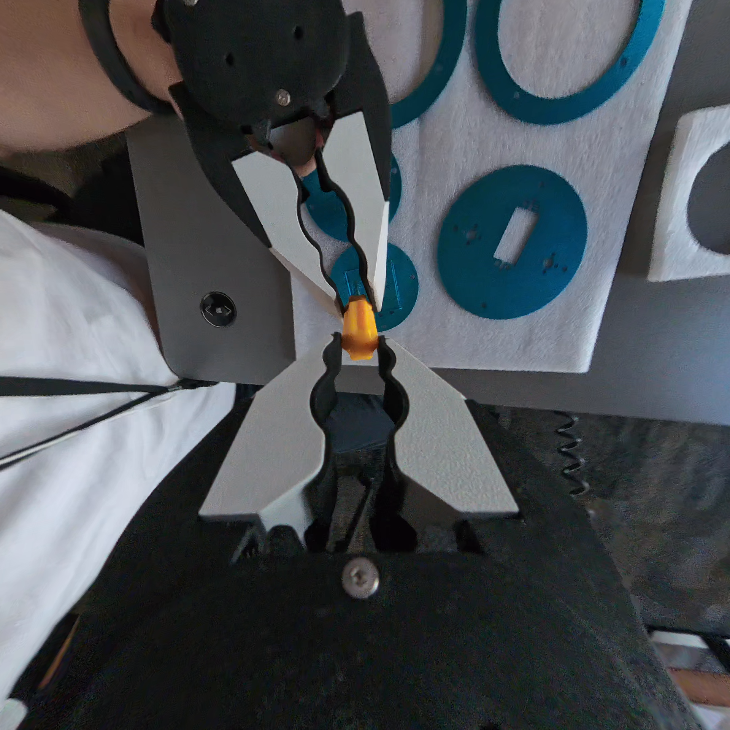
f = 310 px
- Measured from the camera, is the spot at pixel (646, 546) farther than the spot at pixel (59, 289)? Yes or no?
- yes
- Measured from the camera, is the spot at pixel (348, 381) farther than the spot at pixel (396, 495)? Yes or no?
- yes
- Measured from the camera, is the spot at pixel (92, 213) farther than the spot at pixel (139, 294)? Yes or no?
- yes
- Estimate the camera's range to the spot at pixel (233, 39). Give it in mm.
- roughly 124 mm
